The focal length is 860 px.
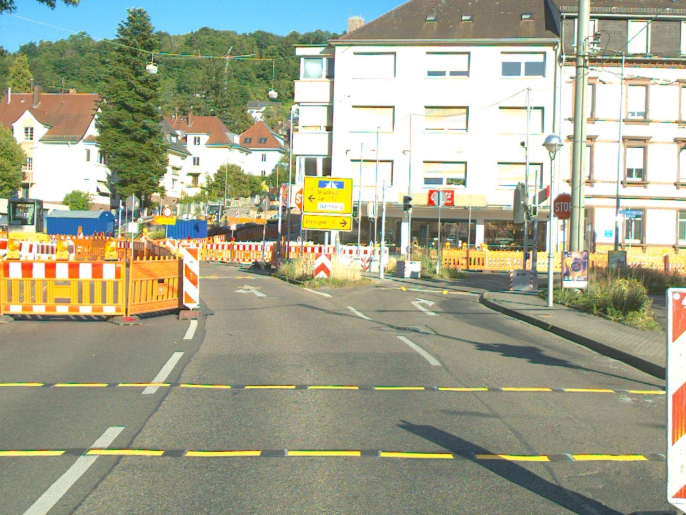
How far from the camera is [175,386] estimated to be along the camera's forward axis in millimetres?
8760

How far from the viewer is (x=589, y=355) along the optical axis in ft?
38.9

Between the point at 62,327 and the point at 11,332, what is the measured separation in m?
0.97

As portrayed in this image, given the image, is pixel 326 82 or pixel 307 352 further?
pixel 326 82

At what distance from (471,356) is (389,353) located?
3.53 feet

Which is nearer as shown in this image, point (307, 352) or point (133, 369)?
point (133, 369)

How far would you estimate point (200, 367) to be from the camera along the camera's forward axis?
10149 mm

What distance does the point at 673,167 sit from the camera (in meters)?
47.3

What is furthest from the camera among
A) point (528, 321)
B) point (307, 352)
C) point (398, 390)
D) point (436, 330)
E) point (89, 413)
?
point (528, 321)

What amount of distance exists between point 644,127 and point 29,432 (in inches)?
1797

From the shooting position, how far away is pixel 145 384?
893 centimetres

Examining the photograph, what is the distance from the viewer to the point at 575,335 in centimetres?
1401

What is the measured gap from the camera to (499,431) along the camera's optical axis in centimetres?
695

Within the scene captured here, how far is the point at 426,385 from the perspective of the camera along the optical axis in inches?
359

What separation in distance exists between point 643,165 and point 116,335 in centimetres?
4016

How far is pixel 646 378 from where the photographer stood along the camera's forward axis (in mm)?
9843

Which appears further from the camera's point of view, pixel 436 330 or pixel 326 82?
pixel 326 82

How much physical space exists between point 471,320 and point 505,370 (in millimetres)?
6323

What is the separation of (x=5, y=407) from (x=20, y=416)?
54cm

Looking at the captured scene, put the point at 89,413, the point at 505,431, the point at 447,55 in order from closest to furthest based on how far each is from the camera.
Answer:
the point at 505,431
the point at 89,413
the point at 447,55

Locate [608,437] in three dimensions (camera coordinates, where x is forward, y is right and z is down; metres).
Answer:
(6.83, 2.12, 1.36)

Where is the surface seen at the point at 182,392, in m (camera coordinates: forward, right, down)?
(8.45, -1.57, 1.25)

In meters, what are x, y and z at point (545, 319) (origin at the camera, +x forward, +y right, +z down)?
(16.09, 3.81, 1.11)
